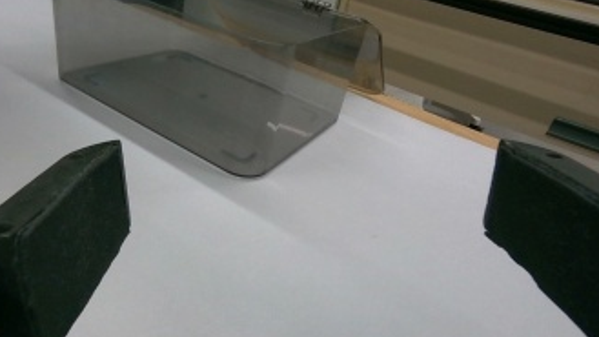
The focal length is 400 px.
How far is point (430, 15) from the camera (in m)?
1.348
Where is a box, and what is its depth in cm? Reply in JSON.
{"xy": [223, 61], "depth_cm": 24.8}
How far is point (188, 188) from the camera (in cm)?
25.7
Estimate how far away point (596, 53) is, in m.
1.121
